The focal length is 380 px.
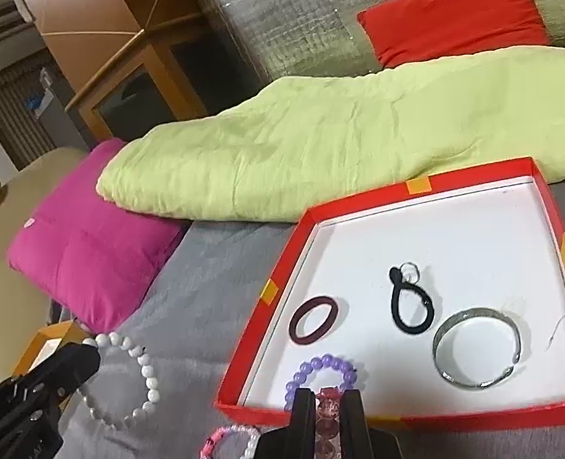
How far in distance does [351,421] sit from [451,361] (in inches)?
6.46

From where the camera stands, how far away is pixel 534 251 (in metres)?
0.254

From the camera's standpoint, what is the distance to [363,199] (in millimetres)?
416

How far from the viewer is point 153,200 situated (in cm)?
54.5

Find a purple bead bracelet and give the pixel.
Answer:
(320, 375)

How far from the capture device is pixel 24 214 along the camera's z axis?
840 millimetres

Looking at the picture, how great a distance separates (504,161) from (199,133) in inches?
17.55

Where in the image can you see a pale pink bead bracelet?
(329, 442)

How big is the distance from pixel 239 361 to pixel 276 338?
4.3cm

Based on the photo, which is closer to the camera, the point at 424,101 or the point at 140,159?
the point at 424,101

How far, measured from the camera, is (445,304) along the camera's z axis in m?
0.259

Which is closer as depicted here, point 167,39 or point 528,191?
point 528,191

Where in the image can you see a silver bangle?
(480,356)

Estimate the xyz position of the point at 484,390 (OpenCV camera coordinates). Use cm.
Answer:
(12.2, 9.4, 19.0)

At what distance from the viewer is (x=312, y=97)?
0.628 m

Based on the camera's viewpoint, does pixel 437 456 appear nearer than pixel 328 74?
Yes

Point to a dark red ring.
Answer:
[314,319]

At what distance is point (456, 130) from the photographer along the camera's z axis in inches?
14.81

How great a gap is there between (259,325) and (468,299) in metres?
0.183

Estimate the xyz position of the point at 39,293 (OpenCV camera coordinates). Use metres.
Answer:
(-0.526, 0.108, 0.684)

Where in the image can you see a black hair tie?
(409, 307)

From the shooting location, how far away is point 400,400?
8.50 inches
